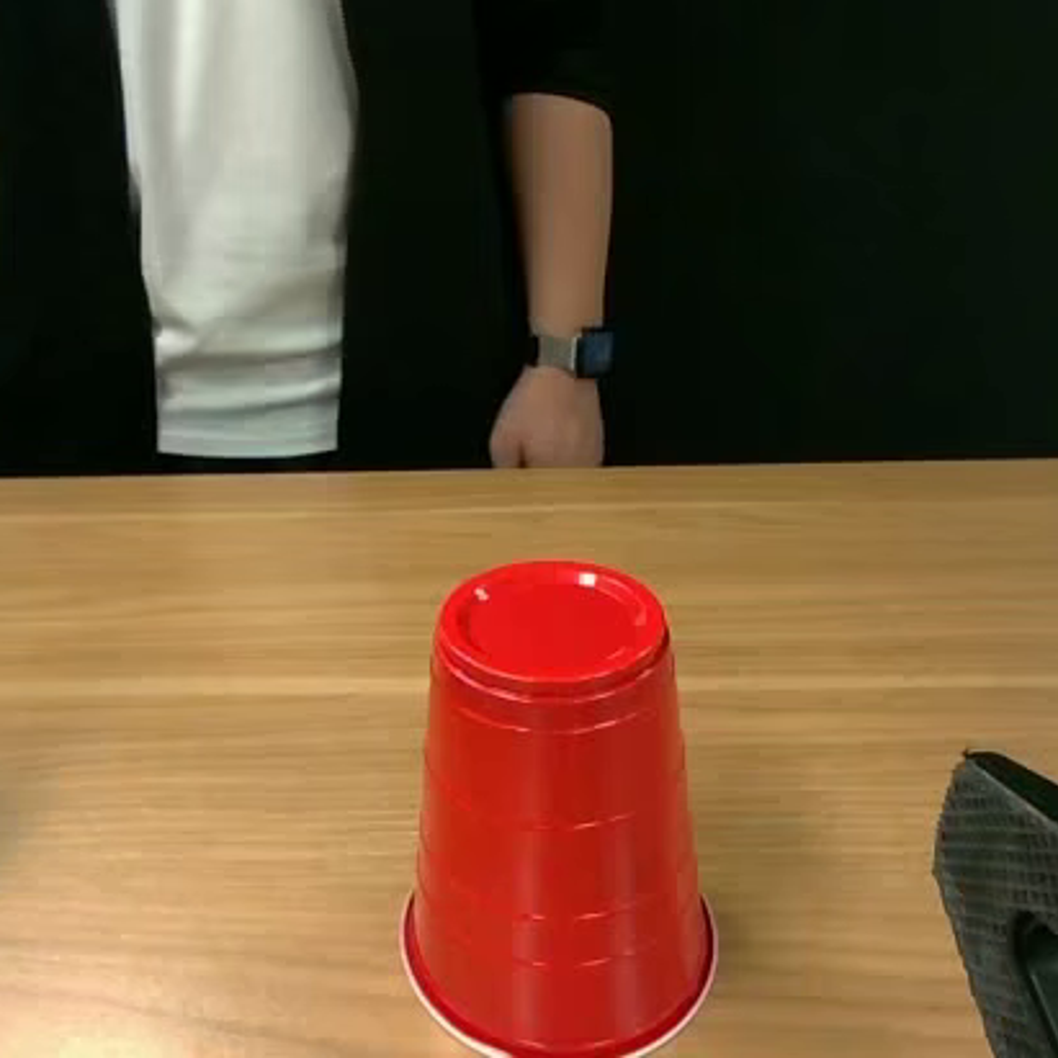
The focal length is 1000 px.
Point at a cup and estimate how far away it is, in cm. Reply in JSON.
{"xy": [559, 940], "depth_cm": 25.7}
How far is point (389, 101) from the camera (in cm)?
62.3
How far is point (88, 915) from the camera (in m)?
0.32
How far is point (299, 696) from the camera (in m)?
0.43
